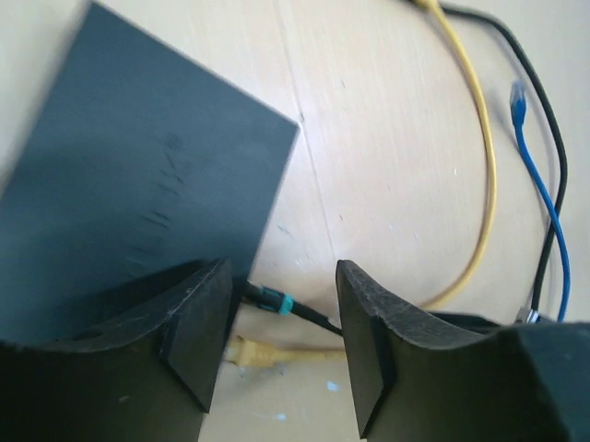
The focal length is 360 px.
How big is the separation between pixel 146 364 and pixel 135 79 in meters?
0.112

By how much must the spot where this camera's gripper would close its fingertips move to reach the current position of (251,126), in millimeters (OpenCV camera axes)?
(-15, -61, 13)

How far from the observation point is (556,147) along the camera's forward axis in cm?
39.4

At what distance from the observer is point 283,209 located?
0.204 m

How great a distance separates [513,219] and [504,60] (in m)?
0.149

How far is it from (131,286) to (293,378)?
0.387 feet

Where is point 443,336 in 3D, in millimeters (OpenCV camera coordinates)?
(28, 21, 70)

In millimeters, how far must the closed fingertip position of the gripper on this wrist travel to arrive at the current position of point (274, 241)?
53

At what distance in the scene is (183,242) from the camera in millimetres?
149

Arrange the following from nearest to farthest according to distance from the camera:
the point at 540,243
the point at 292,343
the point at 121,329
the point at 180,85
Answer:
the point at 121,329 < the point at 180,85 < the point at 292,343 < the point at 540,243

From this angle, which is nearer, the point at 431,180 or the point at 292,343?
the point at 292,343

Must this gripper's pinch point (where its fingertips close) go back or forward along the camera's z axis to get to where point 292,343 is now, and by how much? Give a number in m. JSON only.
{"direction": "forward", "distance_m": 0.062}

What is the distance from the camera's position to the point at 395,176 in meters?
0.254

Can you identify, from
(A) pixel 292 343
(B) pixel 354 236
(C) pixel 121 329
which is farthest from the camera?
(B) pixel 354 236

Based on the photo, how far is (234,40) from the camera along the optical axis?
0.601 feet

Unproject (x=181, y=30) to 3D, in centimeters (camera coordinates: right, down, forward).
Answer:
(-5.5, -9.2, 16.8)

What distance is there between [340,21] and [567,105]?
33.6 centimetres

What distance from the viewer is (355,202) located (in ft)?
0.766

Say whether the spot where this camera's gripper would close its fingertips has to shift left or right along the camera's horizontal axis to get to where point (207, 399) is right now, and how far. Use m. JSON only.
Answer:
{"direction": "left", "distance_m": 0.022}

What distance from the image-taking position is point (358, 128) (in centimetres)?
23.2

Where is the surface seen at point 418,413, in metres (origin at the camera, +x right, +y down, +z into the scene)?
(0.020, 0.031, 0.059)

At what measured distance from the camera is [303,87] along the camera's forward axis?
208 mm

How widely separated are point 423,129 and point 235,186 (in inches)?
6.73

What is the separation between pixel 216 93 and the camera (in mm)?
152

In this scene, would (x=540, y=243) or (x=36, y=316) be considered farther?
(x=540, y=243)

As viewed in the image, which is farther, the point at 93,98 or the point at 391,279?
the point at 391,279

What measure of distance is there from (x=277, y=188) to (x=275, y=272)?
0.053 metres
